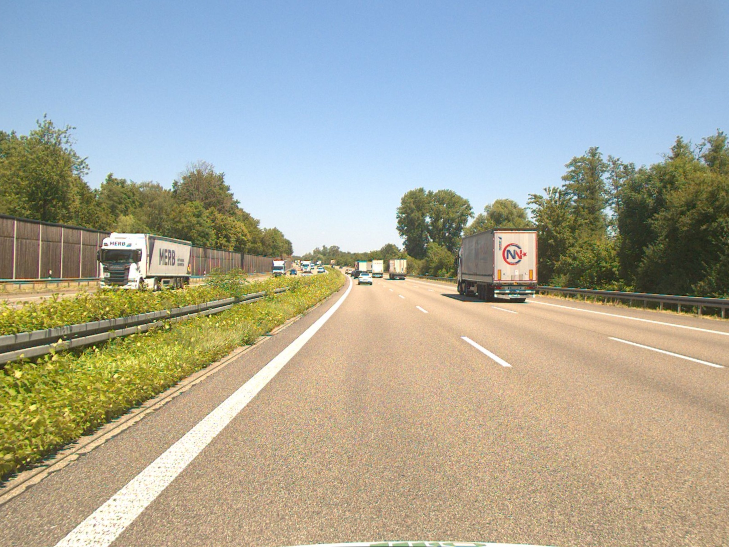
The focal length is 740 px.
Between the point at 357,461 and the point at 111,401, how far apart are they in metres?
3.04

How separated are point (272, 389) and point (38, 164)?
54.9 metres

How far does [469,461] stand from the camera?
6.04 m

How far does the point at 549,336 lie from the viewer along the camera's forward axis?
61.6ft

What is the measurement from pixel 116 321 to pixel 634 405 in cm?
776

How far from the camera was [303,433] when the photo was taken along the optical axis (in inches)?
283

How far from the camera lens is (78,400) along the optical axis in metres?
7.20

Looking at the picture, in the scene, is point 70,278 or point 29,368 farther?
point 70,278

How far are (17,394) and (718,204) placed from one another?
33.2 metres

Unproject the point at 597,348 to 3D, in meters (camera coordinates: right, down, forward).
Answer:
(4.96, 1.52, 15.53)

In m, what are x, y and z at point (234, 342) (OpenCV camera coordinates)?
(-2.60, 1.30, 14.79)

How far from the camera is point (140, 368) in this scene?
9656mm

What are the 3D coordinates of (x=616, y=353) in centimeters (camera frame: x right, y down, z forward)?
(504, 153, 1456)

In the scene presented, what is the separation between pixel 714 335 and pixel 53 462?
18354 millimetres

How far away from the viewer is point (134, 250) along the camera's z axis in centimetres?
5179

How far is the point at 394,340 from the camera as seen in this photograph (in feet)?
57.2

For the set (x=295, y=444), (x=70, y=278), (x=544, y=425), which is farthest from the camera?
(x=70, y=278)

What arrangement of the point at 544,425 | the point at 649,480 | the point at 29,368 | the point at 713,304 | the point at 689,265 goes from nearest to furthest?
the point at 649,480
the point at 544,425
the point at 29,368
the point at 713,304
the point at 689,265

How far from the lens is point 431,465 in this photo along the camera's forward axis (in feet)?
19.6

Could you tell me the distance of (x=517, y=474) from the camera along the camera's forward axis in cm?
575

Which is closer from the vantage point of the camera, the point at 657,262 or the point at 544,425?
the point at 544,425

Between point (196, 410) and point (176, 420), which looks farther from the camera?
point (196, 410)

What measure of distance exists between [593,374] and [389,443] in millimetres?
5744
